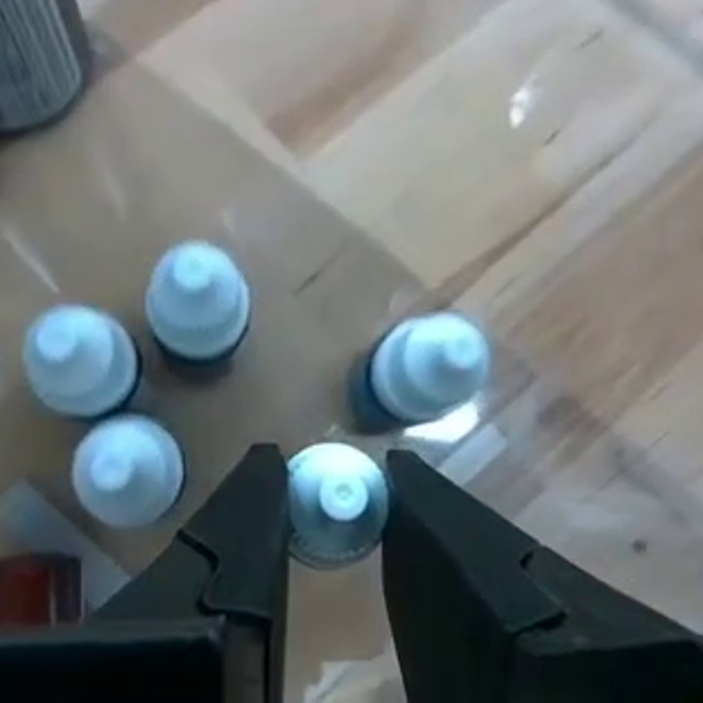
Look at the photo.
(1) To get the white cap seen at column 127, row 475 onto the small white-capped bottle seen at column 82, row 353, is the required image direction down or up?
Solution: up
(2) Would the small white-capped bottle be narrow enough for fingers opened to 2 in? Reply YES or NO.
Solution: YES
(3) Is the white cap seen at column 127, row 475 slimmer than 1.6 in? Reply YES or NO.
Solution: YES
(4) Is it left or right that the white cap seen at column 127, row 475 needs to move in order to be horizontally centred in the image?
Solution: right
